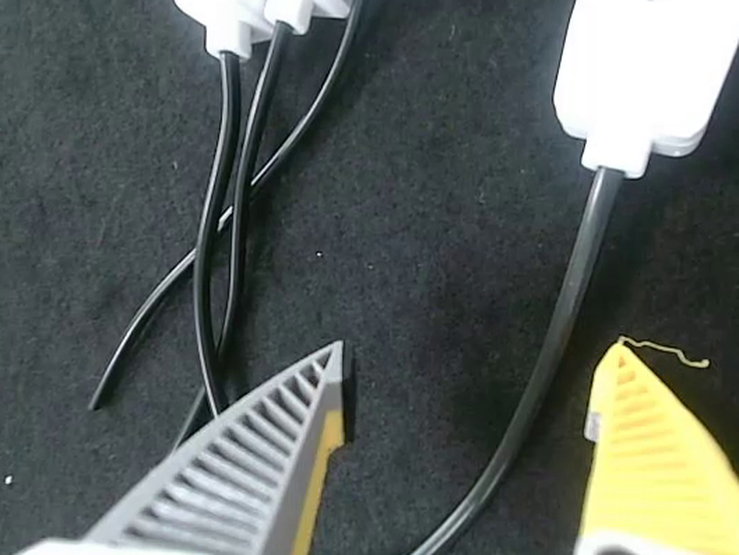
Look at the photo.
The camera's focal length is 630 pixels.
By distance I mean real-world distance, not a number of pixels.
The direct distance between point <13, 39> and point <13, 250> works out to 7cm.
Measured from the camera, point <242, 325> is 17cm away.
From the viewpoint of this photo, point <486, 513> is 14cm away.
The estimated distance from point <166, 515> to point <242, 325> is 9cm.
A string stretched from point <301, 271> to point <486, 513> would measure 7cm.
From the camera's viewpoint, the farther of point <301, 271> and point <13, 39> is point <13, 39>.
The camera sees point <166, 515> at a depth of 8cm.
